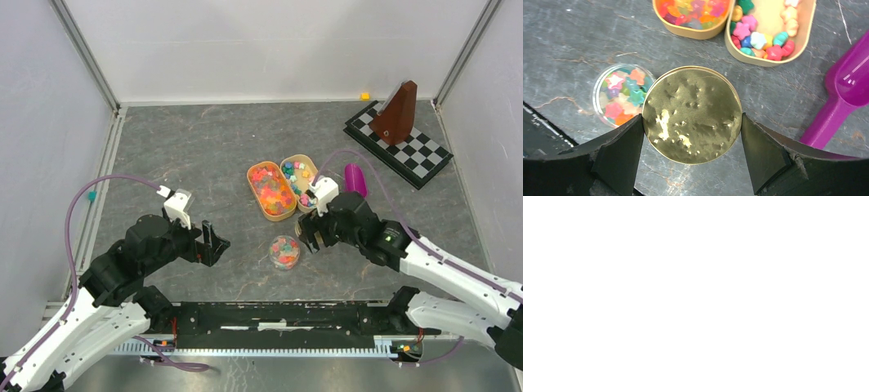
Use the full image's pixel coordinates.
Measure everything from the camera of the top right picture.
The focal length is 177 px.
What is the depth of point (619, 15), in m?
0.273
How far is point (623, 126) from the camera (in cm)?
11.7
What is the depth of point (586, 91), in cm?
27.5
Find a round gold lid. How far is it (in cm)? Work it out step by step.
Pixel: (692, 115)
Endpoints: (680, 67), (704, 162)
Size in the image = sqrt((704 - 680)^2 + (162 - 67)^2) = 98 px
Real size ≈ 8.2 cm
Depth = focal length * real size / size in the image = 177 * 8.2 / 98 = 14.8 cm
